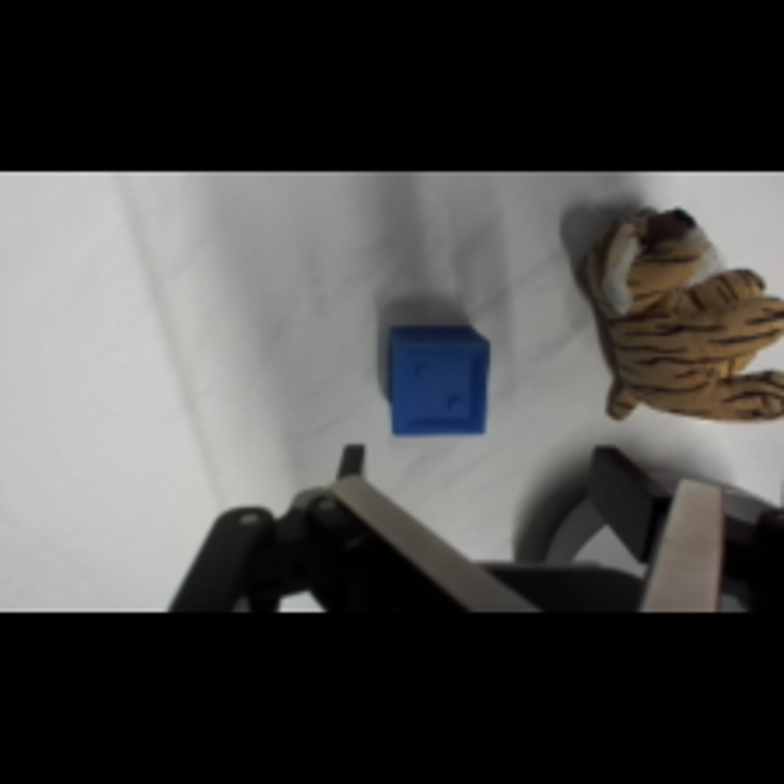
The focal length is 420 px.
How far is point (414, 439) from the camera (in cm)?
30.7
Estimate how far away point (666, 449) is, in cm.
31.6
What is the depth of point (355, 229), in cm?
26.6
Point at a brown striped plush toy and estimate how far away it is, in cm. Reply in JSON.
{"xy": [687, 320], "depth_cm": 23.3}
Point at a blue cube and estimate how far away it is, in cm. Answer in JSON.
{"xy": [439, 379], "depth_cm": 24.6}
